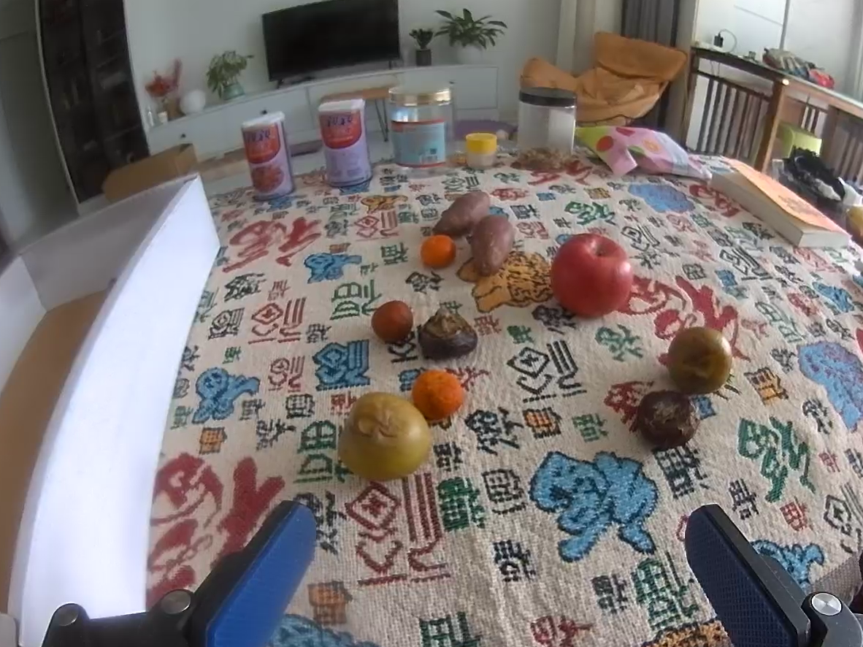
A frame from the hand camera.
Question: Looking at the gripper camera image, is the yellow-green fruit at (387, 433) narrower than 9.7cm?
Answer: yes

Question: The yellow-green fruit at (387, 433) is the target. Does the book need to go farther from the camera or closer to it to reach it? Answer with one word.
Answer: closer

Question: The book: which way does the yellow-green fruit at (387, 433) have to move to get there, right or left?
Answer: right

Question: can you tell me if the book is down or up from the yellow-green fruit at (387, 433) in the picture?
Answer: up

